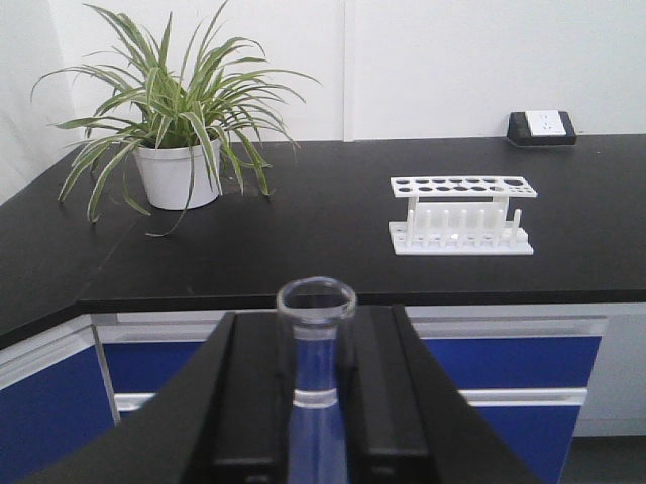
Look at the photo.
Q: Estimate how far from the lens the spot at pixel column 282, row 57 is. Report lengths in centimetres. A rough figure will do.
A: Somewhere near 125 centimetres.
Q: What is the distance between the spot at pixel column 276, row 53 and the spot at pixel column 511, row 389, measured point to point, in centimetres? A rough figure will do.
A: That's roughly 91 centimetres.
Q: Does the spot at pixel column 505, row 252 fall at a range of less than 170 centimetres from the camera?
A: Yes
